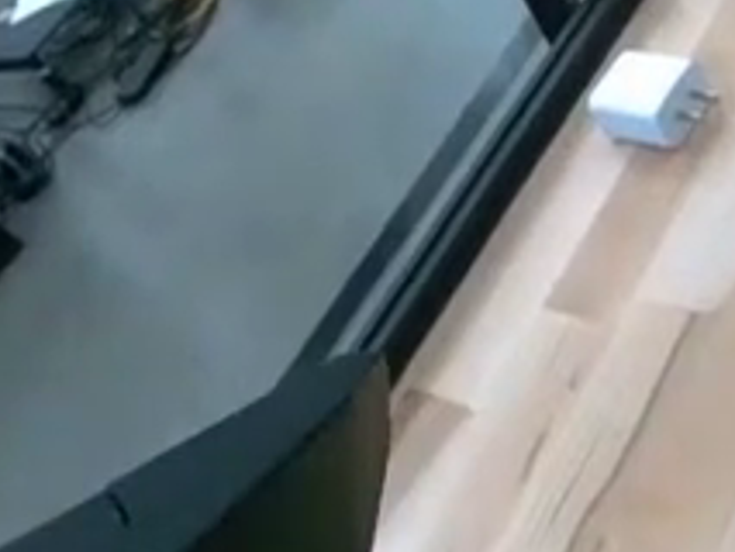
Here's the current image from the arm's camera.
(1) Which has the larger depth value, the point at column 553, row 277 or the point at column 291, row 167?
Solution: The point at column 291, row 167.
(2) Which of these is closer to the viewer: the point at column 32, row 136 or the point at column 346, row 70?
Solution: The point at column 346, row 70.
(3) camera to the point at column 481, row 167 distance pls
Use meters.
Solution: Around 0.56 meters.
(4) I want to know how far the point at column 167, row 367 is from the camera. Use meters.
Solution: Around 2.27 meters.
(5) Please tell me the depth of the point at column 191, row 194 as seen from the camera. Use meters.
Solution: Around 2.63 meters.
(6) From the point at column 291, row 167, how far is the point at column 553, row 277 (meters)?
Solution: Around 2.00 meters.
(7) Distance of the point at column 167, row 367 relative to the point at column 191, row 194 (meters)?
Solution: Around 0.51 meters.
